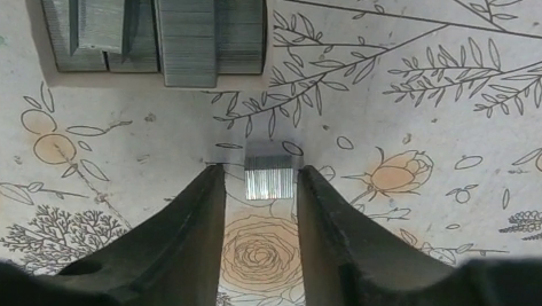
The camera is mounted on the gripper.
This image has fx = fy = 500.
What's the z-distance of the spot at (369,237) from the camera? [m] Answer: It's about 0.091 m away.
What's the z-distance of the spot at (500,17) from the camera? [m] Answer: It's about 0.126 m away.
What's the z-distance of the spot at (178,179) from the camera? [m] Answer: It's about 0.155 m away.
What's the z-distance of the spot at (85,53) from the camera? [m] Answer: It's about 0.116 m away.
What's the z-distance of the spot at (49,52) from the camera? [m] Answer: It's about 0.114 m away.
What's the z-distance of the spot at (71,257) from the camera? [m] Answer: It's about 0.176 m away.
